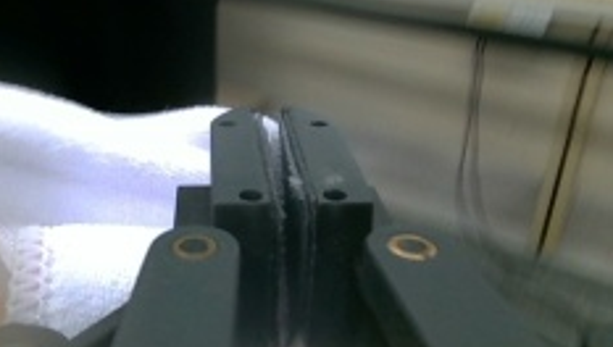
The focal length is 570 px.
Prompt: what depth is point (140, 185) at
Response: Around 13.6 cm.

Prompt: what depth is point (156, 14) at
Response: Around 129.2 cm.

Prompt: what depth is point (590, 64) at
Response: Around 137.8 cm.

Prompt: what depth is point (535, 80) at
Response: Around 145.4 cm.

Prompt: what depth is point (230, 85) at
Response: Around 192.4 cm.

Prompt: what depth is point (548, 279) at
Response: Around 164.0 cm.

